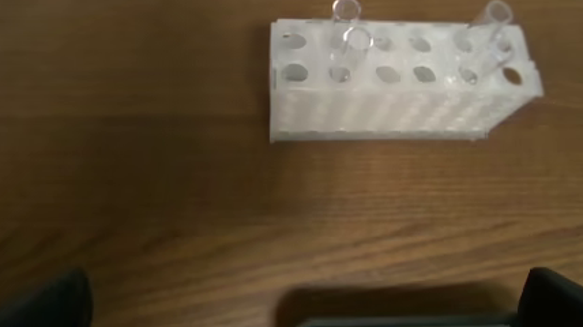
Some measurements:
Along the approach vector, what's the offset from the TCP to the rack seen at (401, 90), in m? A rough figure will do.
Roughly 0.20 metres.
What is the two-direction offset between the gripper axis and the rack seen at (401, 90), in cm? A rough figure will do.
Right: 5 centimetres and down: 3 centimetres.
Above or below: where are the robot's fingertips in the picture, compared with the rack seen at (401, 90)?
Below.
